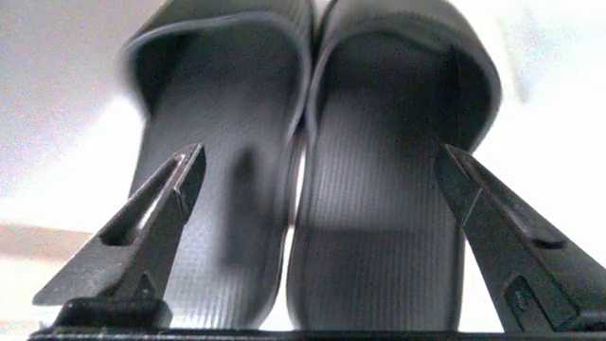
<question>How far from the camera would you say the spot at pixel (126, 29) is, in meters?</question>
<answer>0.237</answer>
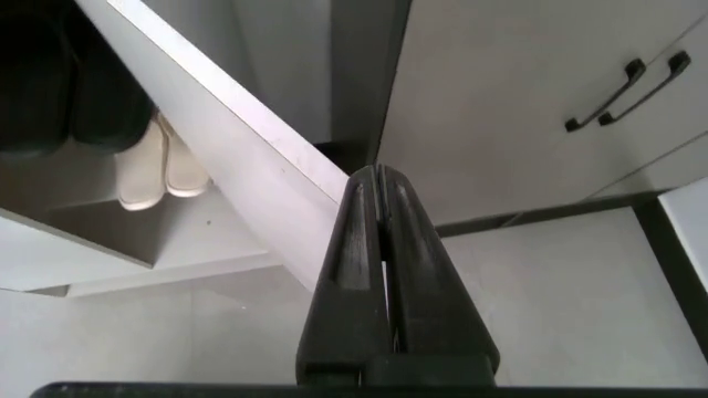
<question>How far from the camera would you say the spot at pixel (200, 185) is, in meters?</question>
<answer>0.594</answer>
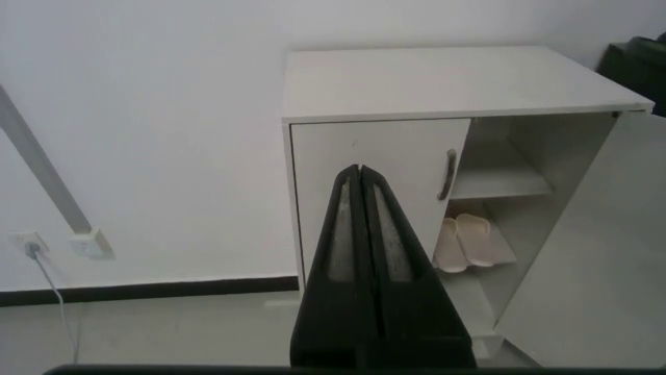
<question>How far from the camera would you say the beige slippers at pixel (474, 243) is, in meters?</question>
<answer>0.766</answer>
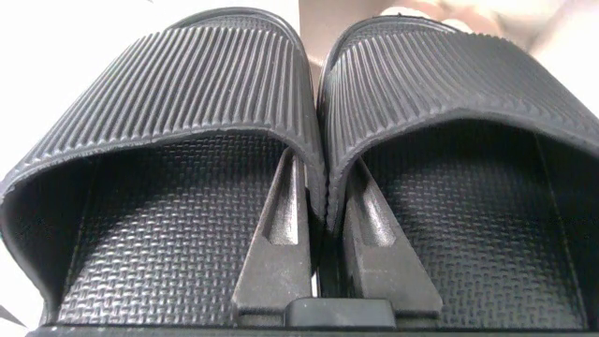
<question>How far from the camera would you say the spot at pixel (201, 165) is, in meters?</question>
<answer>0.160</answer>
